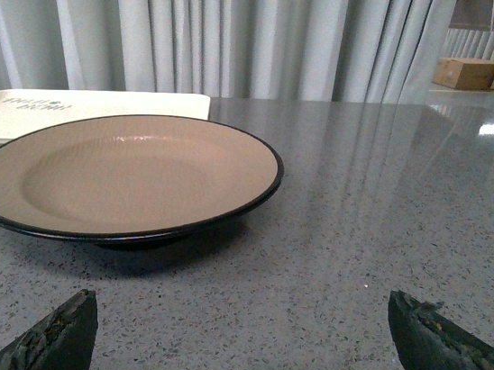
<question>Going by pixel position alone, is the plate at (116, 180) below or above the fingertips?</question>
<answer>Above</answer>
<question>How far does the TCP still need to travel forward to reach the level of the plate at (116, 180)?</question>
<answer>20.1 cm</answer>
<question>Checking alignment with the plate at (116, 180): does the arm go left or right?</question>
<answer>Left</answer>
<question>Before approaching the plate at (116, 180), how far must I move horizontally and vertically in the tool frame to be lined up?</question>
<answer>Left 8.3 cm, down 5.2 cm</answer>
